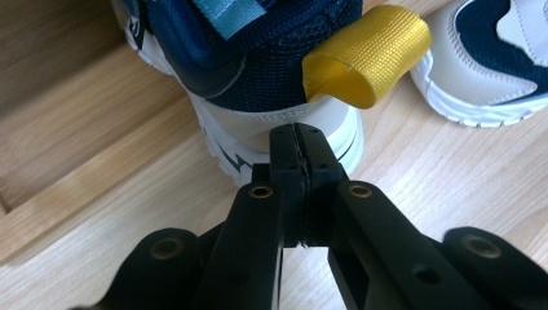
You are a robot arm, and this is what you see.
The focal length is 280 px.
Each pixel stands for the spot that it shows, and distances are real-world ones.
dist point x=485, y=153 to point x=498, y=22 = 0.085 meters
point x=69, y=224 z-depth = 0.161 meters
point x=56, y=60 depth value = 0.183 meters
point x=498, y=22 z-depth = 0.156 meters
depth to point x=275, y=230 = 0.062 meters
point x=314, y=280 z distance from camera = 0.165 meters
